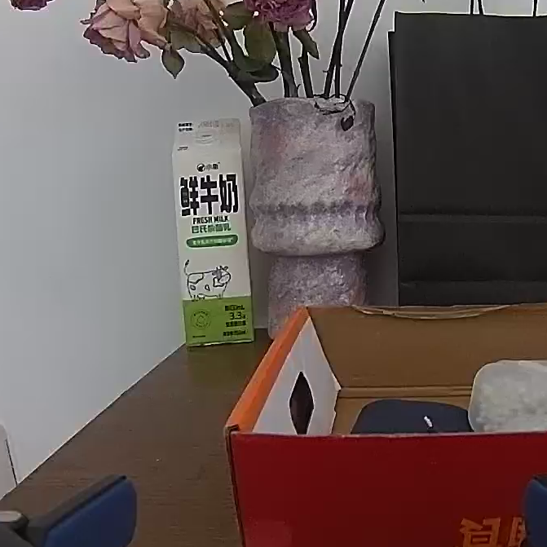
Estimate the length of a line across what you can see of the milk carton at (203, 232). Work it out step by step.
True size ≈ 7.0 cm
Opposite edges: (178, 234), (246, 230)
Size in the image = √((246 − 178)² + (234 − 230)²) = 68 px
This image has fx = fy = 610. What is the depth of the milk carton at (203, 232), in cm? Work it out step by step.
Distance from the camera = focal length × true size / size in the image = 610 × 7.0 / 68 = 62.8 cm
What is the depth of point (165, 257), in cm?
71.5
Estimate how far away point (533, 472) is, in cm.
21.4
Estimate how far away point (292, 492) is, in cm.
22.6
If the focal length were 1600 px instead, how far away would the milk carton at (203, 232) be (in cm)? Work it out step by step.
Distance from the camera = focal length × true size / size in the image = 1600 × 7.0 / 68 = 164.7 cm
